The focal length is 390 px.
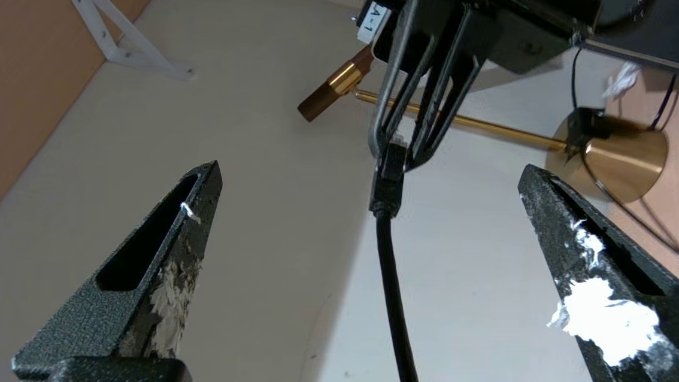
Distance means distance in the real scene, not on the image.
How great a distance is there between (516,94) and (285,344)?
2.049ft

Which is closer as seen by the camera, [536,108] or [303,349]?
[303,349]

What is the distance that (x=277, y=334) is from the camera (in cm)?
54.5

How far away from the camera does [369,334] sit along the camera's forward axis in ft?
1.810

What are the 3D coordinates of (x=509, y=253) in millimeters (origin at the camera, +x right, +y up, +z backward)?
(270, -100, -615)

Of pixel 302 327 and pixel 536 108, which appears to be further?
pixel 536 108

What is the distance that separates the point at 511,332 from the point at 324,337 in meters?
0.274

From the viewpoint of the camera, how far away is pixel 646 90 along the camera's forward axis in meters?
0.652

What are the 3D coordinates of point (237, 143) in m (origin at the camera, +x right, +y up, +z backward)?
(-0.158, 0.073, -0.598)

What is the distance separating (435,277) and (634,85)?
19.95 inches

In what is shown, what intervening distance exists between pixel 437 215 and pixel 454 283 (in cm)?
11.2

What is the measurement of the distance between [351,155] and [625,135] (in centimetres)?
41.8

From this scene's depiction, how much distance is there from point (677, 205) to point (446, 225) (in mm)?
303

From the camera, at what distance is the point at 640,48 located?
479mm

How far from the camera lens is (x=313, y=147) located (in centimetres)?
67.1

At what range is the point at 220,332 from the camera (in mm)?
542

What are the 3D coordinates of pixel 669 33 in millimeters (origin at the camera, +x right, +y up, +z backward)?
(391, 187, -460)

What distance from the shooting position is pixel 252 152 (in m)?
0.611

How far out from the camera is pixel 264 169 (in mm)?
624

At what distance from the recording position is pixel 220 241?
0.599m
